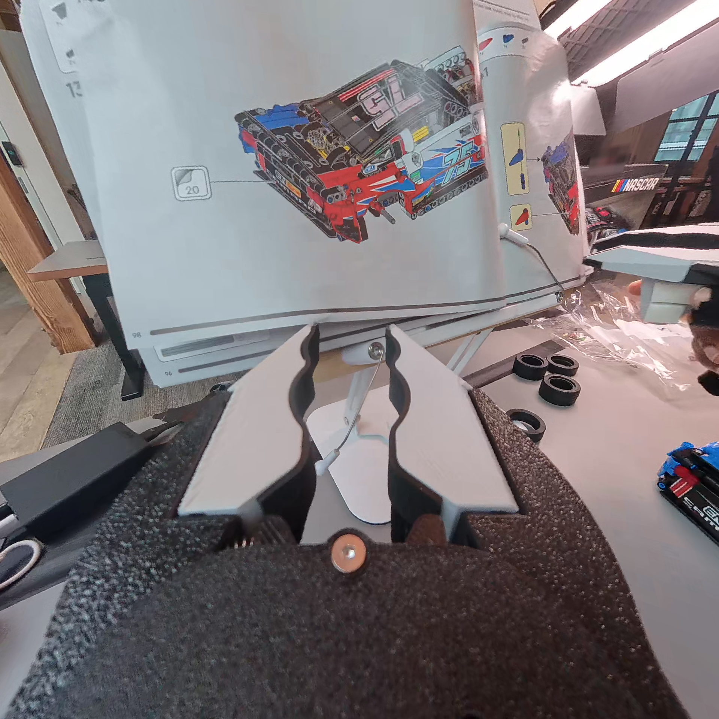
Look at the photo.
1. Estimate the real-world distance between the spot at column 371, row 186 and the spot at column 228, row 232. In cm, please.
8.9
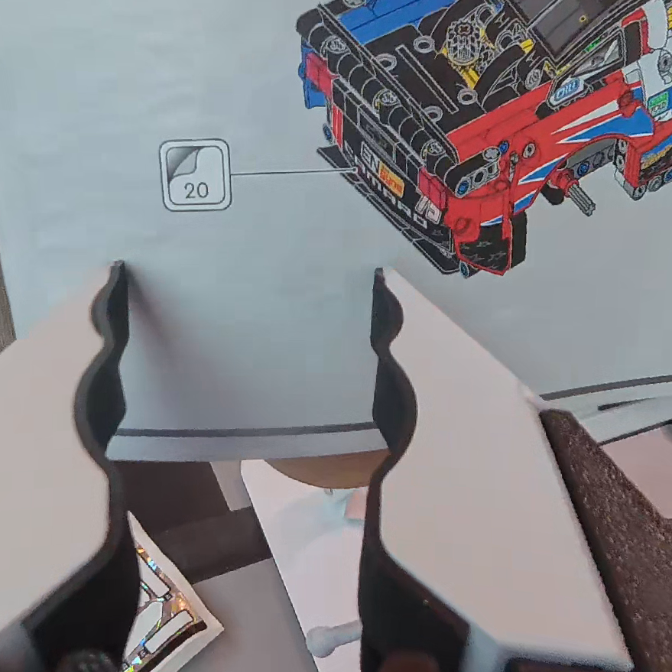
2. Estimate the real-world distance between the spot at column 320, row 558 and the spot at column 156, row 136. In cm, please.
25.6
